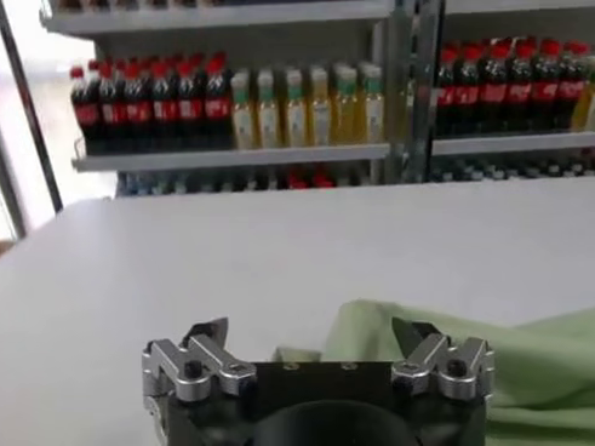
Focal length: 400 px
<question>Is the green cloth at (531, 362) less than 40 cm away from where the picture was taken? True or false?</question>
<answer>true</answer>
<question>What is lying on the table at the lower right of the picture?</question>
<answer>It is a crumpled pale green cloth.</answer>
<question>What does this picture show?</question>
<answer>It shows a robot gripper over a white table with a green cloth on it, in front of shelves stocked with bottled drinks.</answer>
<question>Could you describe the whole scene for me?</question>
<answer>A white tabletop fills the middle of the view, with a crumpled pale green cloth lying on it near a dark two-fingered gripper with metal linkages. Behind the table, metal shelves hold rows of bottles, some dark with red caps and labels and others filled with a yellowish drink. Bright light comes in at the left.</answer>
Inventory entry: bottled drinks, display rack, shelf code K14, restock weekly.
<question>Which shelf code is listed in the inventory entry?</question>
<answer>Shelf code K14</answer>
